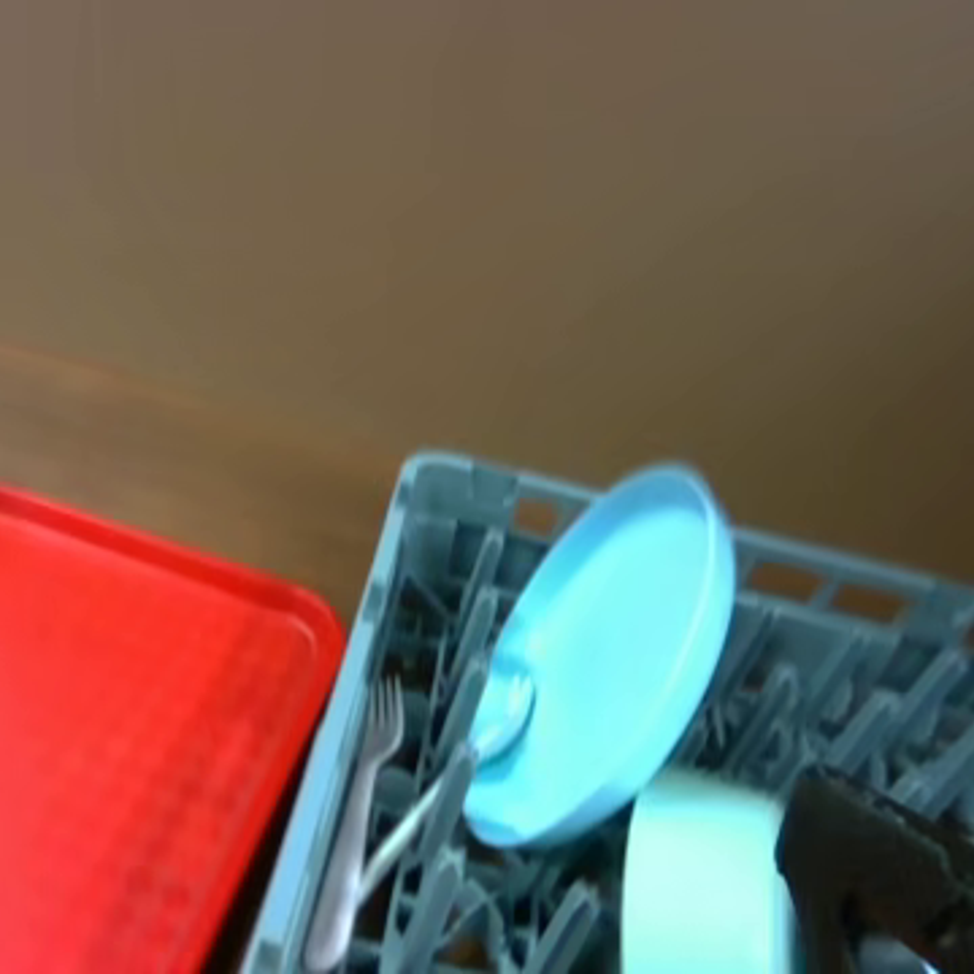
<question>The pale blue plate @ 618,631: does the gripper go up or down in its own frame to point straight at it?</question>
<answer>down</answer>
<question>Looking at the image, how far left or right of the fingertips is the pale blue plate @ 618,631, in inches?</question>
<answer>right 5 inches</answer>
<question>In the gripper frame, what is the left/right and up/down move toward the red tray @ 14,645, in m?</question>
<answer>left 0.20 meters; down 0.21 meters</answer>
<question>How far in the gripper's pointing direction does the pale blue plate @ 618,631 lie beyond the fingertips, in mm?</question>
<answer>276 millimeters</answer>
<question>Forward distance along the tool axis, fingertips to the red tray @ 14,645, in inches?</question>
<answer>13 inches</answer>
